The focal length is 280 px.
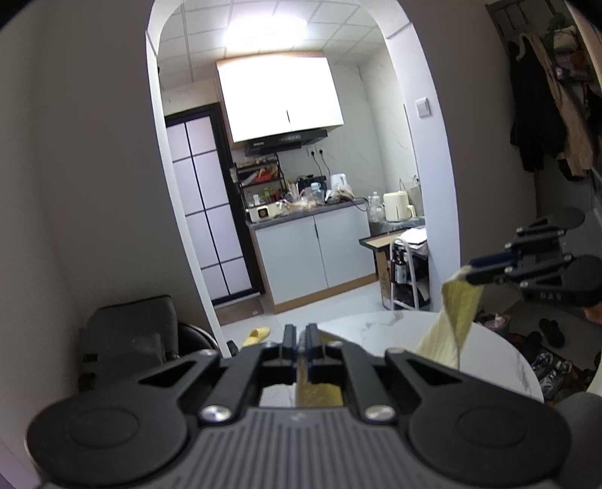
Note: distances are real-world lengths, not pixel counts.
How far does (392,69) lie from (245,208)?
1962mm

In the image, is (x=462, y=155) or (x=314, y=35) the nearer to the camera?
(x=462, y=155)

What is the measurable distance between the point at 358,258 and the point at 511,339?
147.6cm

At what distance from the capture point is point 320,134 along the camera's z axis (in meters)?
2.221

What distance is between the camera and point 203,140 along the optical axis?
2.330m

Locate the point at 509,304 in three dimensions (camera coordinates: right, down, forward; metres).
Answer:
(1.404, 0.260, 1.447)

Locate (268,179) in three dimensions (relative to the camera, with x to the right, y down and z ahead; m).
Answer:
(-0.276, -0.780, 2.453)

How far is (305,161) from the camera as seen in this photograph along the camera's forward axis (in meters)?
2.596

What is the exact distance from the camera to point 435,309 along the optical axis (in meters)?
1.488

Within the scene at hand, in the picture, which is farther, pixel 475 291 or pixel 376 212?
pixel 376 212

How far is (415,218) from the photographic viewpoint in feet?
7.280

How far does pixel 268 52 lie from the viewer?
190.7cm

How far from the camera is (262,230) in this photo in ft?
6.991

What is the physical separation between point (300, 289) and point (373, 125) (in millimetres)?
1940

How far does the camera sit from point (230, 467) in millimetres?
39

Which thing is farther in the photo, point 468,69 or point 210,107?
point 210,107

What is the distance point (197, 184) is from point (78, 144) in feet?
5.938

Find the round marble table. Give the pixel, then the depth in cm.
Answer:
[500, 361], 37.5 cm
